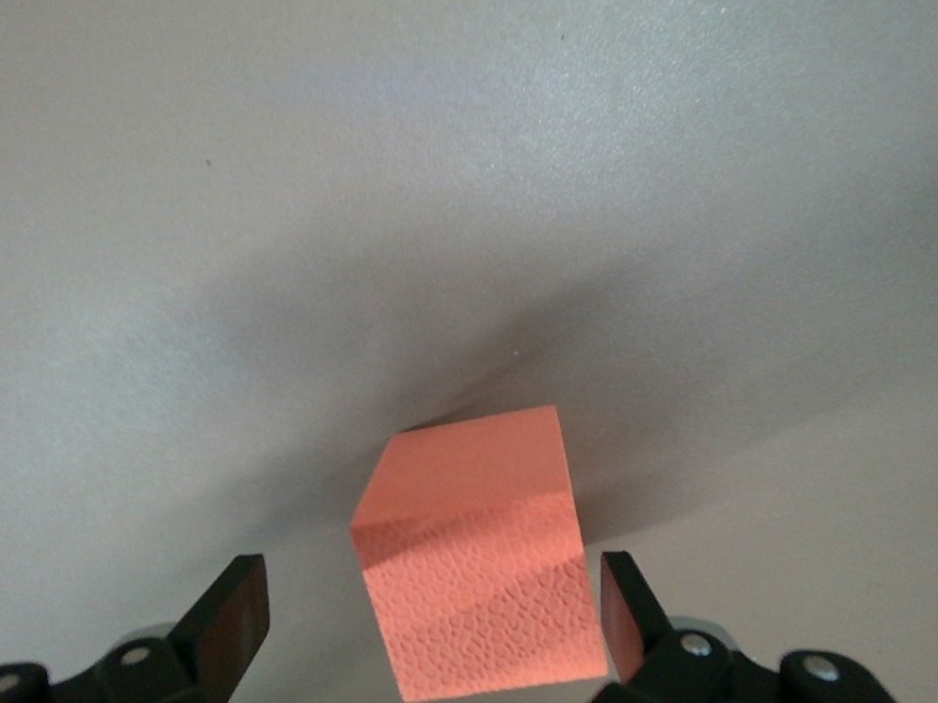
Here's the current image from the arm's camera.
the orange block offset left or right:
right: 9 millimetres
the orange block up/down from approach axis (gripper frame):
up: 15 millimetres
